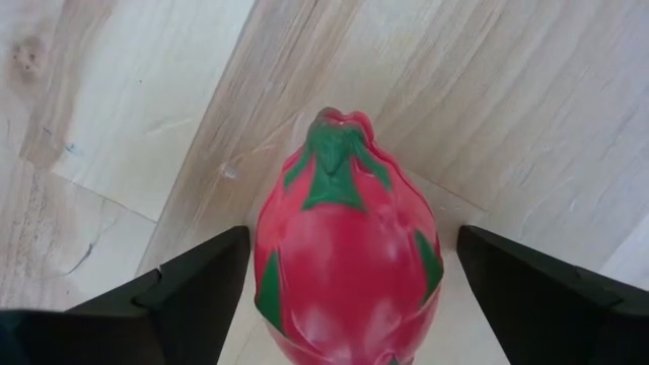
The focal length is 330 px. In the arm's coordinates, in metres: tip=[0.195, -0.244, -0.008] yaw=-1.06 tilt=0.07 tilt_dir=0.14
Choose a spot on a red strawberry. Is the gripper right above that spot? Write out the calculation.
Red strawberry: at (346, 252)
Spot straight below the gripper: (357, 242)
Gap right in the picture ≈ -0.008 m
Gap up in the picture ≈ 0.019 m (measured in the arm's xy plane; from this camera angle, the point appears below the landing spot)
Picture right, in the arm's axes = (cos(yaw), sin(yaw)) = (cos(-1.06), sin(-1.06)) = (0.489, -0.872)
Picture up, in the arm's axes = (-sin(yaw), cos(yaw)) = (0.872, 0.489)
Move = gap right · picture right + gap up · picture up = -0.008 · (0.489, -0.872) + 0.019 · (0.872, 0.489) = (0.013, 0.016) m
Target = tip + move = (0.195, -0.244) + (0.013, 0.016) = (0.208, -0.228) m
Length of the move = √(0.013² + 0.016²) = 0.021 m
Lined up (within 0.02 m)? 0.021 ≥ 0.02, so no
